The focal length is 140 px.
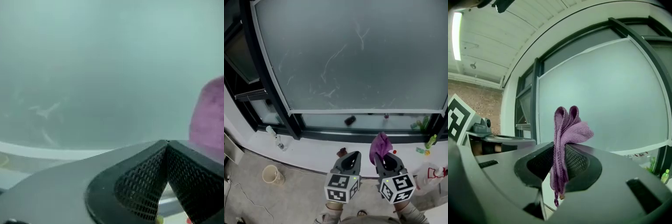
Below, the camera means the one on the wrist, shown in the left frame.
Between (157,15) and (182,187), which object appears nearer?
(182,187)

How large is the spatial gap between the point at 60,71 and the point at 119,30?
0.33m

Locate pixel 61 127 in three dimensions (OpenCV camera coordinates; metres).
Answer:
(-0.233, 0.073, 0.699)

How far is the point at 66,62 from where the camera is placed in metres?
0.64

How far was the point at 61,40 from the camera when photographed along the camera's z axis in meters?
0.61

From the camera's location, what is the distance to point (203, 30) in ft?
2.05

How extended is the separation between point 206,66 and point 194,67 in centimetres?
9.5

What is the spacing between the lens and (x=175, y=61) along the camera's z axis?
2.163 feet

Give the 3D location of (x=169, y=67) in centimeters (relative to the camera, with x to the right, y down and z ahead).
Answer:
(28.8, -22.2, 66.4)

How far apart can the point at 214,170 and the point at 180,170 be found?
0.03 meters

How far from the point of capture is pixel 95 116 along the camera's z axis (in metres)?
0.70

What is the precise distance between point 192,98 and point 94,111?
0.53m

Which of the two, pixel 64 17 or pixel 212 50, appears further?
pixel 212 50

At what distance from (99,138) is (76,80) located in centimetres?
28.6

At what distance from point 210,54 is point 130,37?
0.50m

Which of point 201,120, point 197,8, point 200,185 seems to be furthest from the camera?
point 197,8

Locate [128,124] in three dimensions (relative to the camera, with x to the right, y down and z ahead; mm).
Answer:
(76, 61, 714)

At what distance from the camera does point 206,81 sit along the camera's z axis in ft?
2.28

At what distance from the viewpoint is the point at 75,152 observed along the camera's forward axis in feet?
2.40

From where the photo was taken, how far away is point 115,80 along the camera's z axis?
0.66 metres

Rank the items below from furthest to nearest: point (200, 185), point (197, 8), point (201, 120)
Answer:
point (197, 8)
point (201, 120)
point (200, 185)

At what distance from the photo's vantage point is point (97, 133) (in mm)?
716

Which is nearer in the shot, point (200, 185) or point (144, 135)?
point (200, 185)
